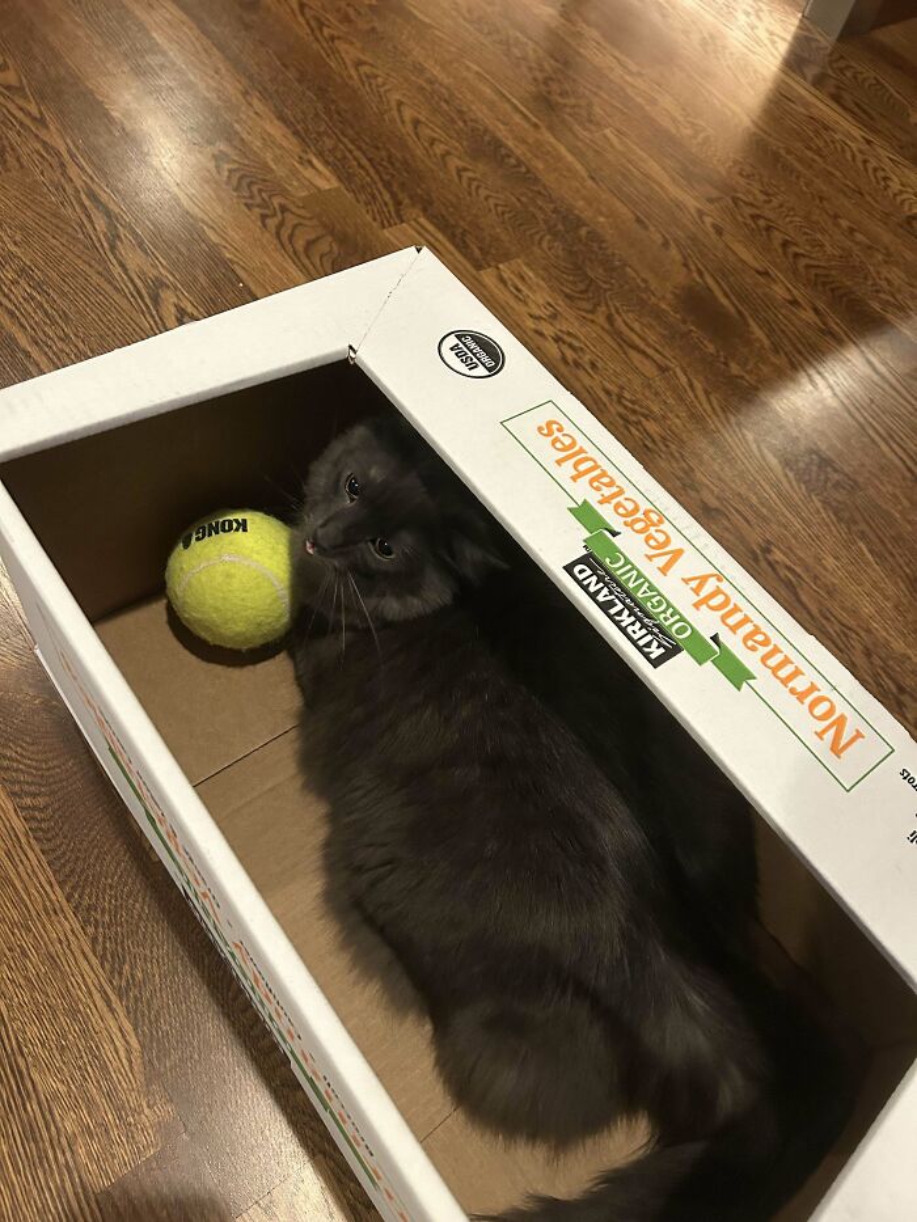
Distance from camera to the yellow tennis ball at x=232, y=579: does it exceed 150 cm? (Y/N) N
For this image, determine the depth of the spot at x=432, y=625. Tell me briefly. That's 74.0 cm.
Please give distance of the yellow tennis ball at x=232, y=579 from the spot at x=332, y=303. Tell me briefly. Roughly 13.9 cm.
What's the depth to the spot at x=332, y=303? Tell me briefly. Roughly 69.1 cm.
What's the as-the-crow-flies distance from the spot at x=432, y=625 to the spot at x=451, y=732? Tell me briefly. The distance is about 5.8 cm.
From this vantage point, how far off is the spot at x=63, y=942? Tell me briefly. Maybe 76.2 cm.
